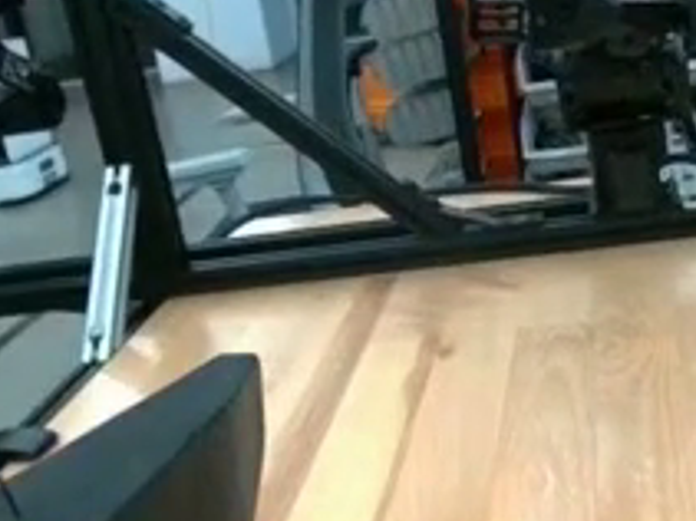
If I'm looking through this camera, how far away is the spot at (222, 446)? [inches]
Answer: 3.7 inches.
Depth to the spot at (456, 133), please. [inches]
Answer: 113.5 inches.
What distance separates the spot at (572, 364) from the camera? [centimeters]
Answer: 58.5 centimeters.
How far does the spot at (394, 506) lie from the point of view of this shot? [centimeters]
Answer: 48.9 centimeters.
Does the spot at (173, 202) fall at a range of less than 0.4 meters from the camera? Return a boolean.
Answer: False
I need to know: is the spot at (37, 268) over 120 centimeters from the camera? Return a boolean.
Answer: False
